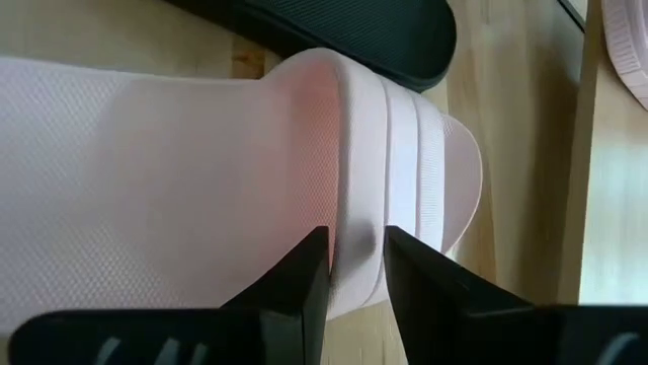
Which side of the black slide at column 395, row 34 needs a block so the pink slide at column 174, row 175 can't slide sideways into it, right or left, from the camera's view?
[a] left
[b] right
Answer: a
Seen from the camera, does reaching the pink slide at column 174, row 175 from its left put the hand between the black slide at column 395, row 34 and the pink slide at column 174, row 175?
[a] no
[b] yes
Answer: a
